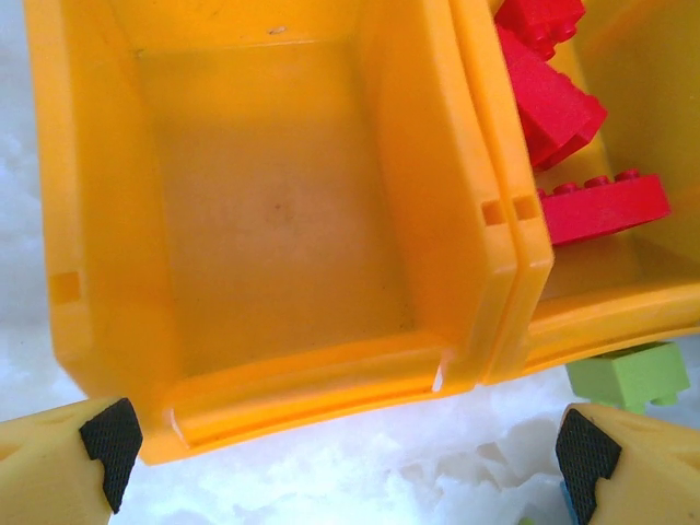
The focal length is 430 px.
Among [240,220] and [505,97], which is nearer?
[505,97]

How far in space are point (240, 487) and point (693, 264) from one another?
21.0 cm

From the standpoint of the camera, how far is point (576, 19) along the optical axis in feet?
0.641

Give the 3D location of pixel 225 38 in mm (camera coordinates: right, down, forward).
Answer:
(-54, -105, 196)

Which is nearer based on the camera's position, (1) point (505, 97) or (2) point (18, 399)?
(1) point (505, 97)

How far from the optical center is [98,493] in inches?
3.21

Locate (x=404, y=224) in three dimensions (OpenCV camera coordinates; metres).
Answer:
(0.026, -0.018, 0.184)

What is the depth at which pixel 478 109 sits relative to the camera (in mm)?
127

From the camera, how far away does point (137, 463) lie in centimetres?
16.9

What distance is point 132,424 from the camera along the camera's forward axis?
0.306 ft

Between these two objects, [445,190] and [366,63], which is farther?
[366,63]

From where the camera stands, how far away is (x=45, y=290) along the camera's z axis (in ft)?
0.571

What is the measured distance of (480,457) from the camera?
0.189 metres

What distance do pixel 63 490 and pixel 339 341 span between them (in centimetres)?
12.3

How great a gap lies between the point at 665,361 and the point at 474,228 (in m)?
0.119

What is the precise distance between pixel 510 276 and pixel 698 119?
12.1cm

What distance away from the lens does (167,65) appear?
19.3 cm

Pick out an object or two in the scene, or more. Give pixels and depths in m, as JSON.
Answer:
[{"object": "lime lego", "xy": [629, 374], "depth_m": 0.171}, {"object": "empty orange bin", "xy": [306, 388], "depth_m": 0.141}]
